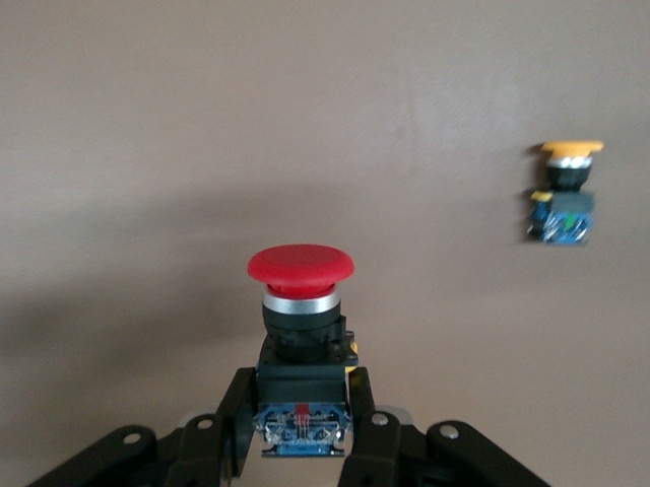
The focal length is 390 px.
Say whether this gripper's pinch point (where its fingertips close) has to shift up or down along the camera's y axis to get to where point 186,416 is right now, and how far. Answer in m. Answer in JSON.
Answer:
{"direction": "down", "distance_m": 0.097}

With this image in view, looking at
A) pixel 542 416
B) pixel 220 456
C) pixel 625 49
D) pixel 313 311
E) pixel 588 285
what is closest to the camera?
pixel 220 456

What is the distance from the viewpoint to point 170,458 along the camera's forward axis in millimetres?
107

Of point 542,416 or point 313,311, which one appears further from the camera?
point 542,416

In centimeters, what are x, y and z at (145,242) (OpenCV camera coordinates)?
(-15.0, -0.2, 32.4)

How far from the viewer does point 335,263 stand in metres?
0.144

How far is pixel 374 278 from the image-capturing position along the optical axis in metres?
0.331

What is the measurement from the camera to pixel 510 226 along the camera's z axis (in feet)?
1.059

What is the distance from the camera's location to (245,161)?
31.2 cm

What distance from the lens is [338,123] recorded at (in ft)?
1.004

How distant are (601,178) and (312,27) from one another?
0.258m

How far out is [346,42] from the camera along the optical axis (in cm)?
29.4

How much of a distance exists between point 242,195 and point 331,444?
21.7 cm

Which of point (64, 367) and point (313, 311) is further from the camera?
point (64, 367)

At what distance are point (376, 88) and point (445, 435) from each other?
0.853ft

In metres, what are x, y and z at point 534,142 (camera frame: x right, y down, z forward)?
(0.164, -0.081, 0.309)

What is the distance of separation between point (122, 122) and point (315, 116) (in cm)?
15.1

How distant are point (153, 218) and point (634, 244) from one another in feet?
1.311

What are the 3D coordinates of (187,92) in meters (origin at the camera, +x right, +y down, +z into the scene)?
(-0.108, -0.117, 0.301)

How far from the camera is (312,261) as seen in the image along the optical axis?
145 millimetres

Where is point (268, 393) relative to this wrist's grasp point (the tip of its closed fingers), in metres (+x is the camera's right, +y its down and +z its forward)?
(-0.011, -0.006, -0.021)

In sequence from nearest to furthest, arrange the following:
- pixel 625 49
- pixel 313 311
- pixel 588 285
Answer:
1. pixel 313 311
2. pixel 625 49
3. pixel 588 285

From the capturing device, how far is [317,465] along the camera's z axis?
368 mm

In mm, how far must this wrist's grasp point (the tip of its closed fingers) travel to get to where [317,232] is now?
174

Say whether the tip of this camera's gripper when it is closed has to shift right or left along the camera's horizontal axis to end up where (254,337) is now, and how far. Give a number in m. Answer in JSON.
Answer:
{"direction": "left", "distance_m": 0.053}

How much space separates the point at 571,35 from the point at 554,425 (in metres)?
0.334

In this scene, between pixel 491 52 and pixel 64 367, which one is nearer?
pixel 491 52
